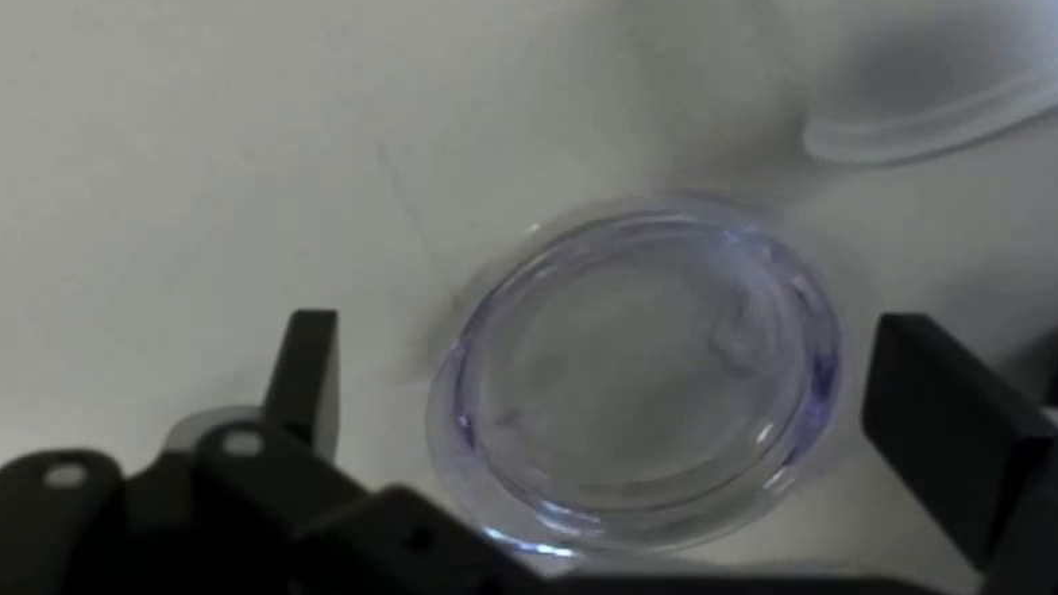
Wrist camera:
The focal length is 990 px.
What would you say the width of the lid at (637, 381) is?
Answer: 8.2 cm
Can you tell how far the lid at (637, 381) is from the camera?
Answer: 20.3 cm
